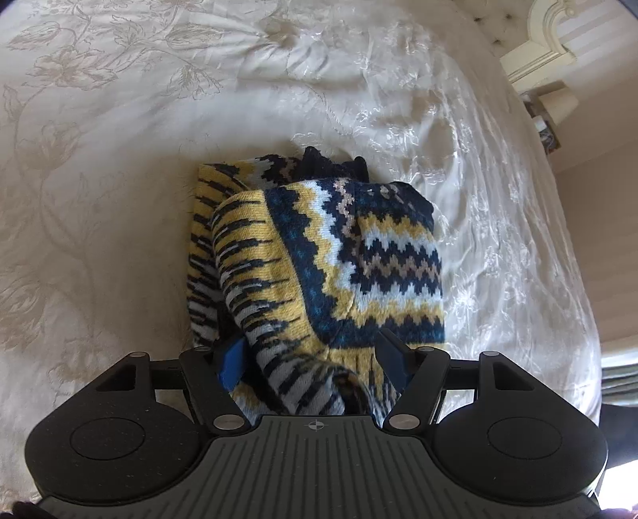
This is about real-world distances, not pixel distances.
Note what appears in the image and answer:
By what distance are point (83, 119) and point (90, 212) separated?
0.252ft

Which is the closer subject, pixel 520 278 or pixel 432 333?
pixel 432 333

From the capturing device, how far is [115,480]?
0.114 feet

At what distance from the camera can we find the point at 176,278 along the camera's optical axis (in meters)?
0.17

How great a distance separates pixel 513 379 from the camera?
6.9 cm

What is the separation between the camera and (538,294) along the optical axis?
0.46 meters

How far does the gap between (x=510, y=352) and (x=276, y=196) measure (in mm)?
431

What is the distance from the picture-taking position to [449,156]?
38.8 centimetres

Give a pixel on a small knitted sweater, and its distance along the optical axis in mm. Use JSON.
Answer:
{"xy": [330, 255], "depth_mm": 193}

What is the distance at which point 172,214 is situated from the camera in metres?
0.18

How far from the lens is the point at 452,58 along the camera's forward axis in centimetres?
65.2

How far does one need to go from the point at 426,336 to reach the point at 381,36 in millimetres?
530

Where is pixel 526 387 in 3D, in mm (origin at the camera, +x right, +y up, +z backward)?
(60, -34, -64)

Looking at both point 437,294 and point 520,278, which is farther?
point 520,278

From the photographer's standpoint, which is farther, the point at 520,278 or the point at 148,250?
the point at 520,278

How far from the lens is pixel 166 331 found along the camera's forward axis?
0.16 m

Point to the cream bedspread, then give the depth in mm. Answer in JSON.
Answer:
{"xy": [119, 199], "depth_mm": 156}

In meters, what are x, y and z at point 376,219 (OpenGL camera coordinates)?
(0.047, 0.036, -0.223)

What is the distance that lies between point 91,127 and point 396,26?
65.8 cm
